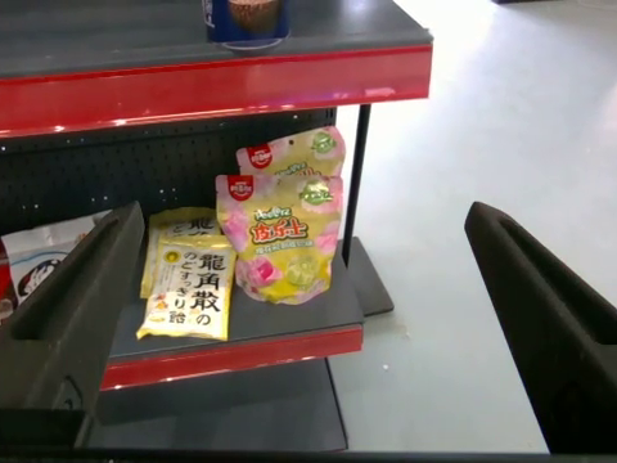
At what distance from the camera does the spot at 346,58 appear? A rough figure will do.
325 mm
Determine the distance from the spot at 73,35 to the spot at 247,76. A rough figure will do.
158 mm
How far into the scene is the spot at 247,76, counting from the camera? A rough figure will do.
313 mm
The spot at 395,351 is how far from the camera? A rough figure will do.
1180 mm
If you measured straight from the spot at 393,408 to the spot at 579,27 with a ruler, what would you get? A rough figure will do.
2482 mm
